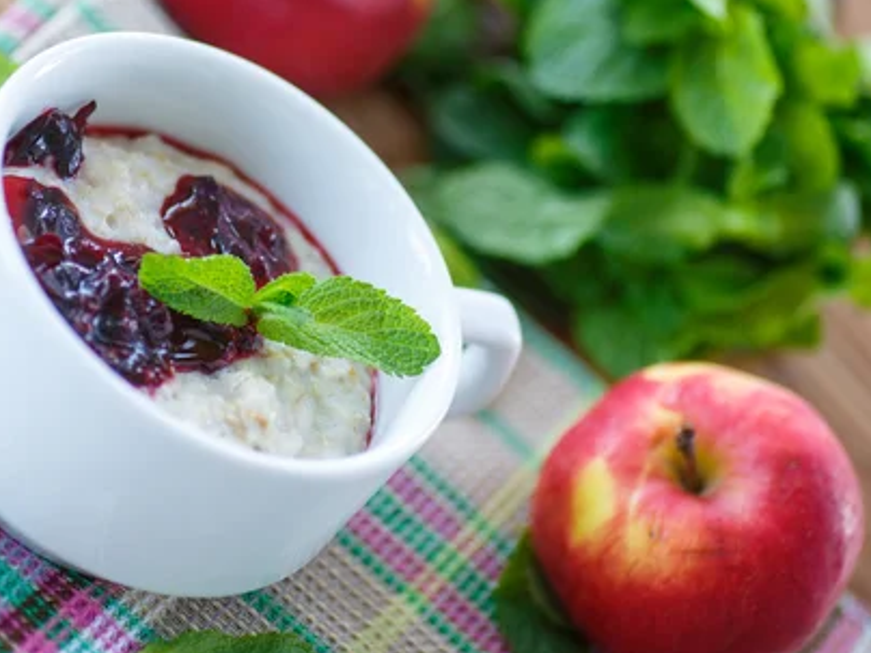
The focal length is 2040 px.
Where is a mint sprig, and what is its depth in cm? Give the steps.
Pixel: (296, 311)
Opposite edges: (139, 270), (438, 348)
Apparent size = √((438 - 139)² + (348 - 270)²) = 309 px
Physical size ≈ 6.5 cm
Distance from the camera = focal length · physical size / apparent size = 2040 · 6.5 / 309 = 42.9 cm
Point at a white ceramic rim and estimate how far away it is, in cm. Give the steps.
Pixel: (132, 395)
Opposite edges: (16, 72), (417, 447)
Apparent size = √((417 - 16)² + (447 - 72)²) = 549 px
Physical size ≈ 11.1 cm
Distance from the camera = focal length · physical size / apparent size = 2040 · 11.1 / 549 = 41.2 cm
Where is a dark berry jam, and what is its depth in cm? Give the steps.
Pixel: (115, 264)
Opposite edges: (3, 162), (257, 348)
Apparent size = √((257 - 3)² + (348 - 162)²) = 315 px
Physical size ≈ 6.5 cm
Distance from the camera = focal length · physical size / apparent size = 2040 · 6.5 / 315 = 42.1 cm
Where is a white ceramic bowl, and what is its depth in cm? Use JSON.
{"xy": [67, 397], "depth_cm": 39.0}
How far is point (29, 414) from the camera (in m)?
0.397
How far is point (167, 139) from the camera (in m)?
0.468
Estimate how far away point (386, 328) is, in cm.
42.7
